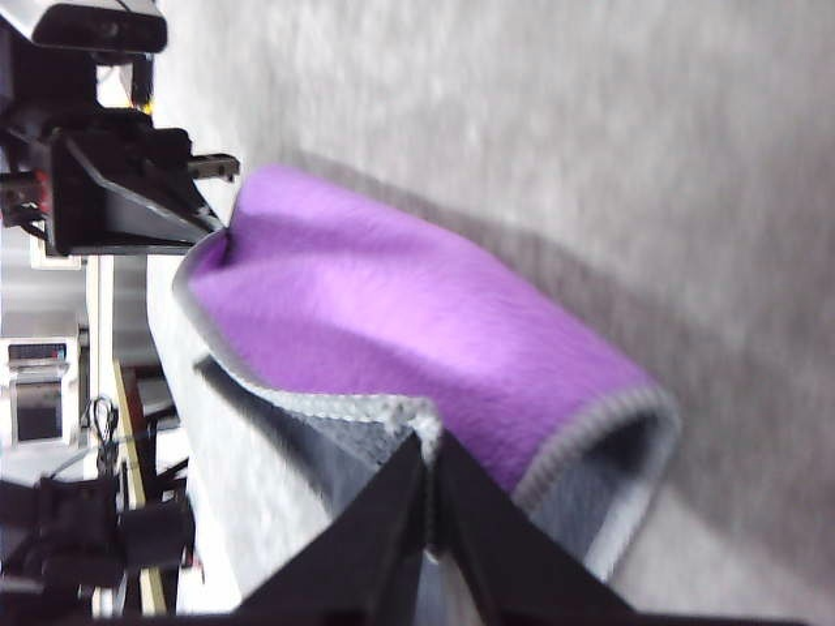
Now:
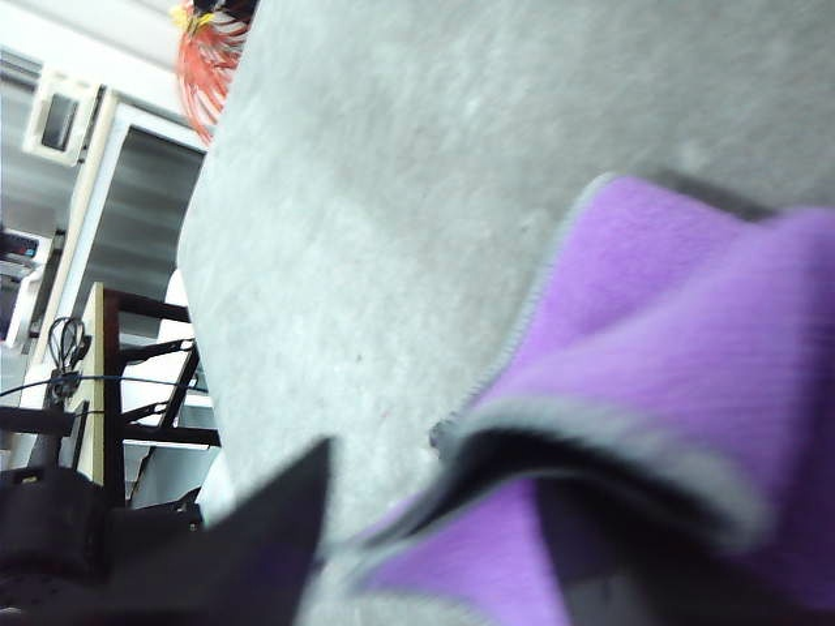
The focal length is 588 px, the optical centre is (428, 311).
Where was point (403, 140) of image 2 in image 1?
[223, 192]
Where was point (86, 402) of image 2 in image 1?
[124, 462]
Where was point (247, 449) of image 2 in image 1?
[198, 438]
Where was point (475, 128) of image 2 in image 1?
[244, 177]
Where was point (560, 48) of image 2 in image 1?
[262, 120]
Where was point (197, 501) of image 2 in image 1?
[185, 491]
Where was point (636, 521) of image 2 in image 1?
on the gripper
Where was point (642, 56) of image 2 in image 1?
[282, 121]
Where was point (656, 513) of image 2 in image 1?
on the gripper
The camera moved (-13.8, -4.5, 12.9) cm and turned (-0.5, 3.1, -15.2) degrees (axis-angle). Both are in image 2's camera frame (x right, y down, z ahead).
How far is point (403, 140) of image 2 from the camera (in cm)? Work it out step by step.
In image 1: (223, 192)
Lens distortion: small
Without the rotation = (223, 192) rotated by (0.5, -3.1, 15.2) degrees = (227, 129)
Parallax in x = 227 - 403 = -176 px
Pixels from centre = 227 - 428 = -201 px
Depth = (focal length · move right - pixels from centre · move ahead) / parallax = (588 · (-13.8) - (-201) · 12.9) / (-176) = (-8114.4 - (-2592.9)) / (-176) = -5521.5 / (-176) = 31.4 cm
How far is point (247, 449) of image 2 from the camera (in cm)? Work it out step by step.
In image 1: (198, 438)
Lens distortion: small
Without the rotation = (198, 438) rotated by (0.5, -3.1, 15.2) degrees = (136, 365)
Parallax in x = 136 - 247 = -111 px
Pixels from centre = 136 - 428 = -292 px
Depth = (focal length · move right - pixels from centre · move ahead) / parallax = (588 · (-13.8) - (-292) · 12.9) / (-111) = (-8114.4 - (-3766.8)) / (-111) = -4347.6 / (-111) = 39.2 cm
